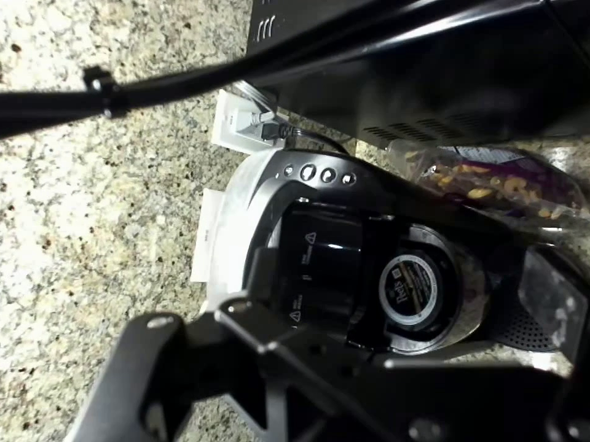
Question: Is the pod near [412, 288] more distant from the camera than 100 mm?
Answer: yes

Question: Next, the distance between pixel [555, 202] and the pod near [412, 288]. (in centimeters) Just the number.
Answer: 23.3

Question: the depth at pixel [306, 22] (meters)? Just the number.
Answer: 0.418

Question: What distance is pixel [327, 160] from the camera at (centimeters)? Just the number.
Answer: 37.8

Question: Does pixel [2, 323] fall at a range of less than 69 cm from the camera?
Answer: yes

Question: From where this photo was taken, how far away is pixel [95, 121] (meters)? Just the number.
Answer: 0.480

